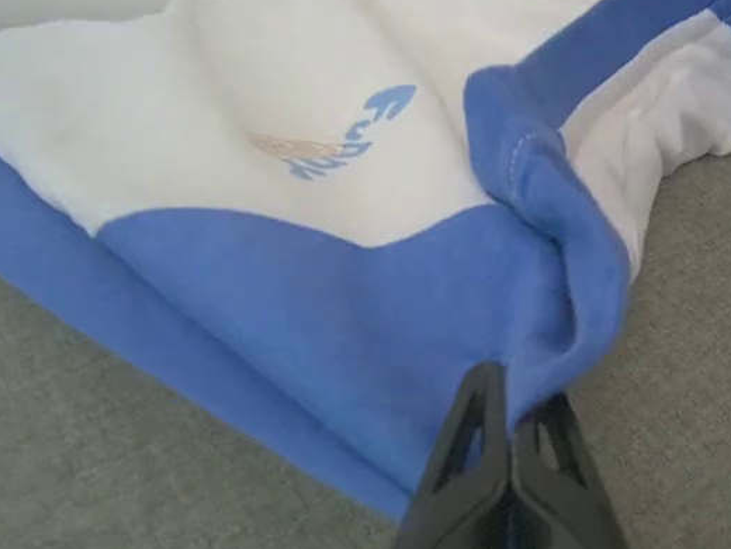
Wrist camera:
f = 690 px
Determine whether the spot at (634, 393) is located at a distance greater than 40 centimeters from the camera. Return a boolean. False
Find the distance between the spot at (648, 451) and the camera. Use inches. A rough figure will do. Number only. 6
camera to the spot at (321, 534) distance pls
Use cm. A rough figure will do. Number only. 16
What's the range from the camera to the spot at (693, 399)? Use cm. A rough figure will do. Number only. 17
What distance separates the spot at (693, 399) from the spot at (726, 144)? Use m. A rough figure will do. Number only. 0.11
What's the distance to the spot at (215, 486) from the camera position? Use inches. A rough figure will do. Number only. 7
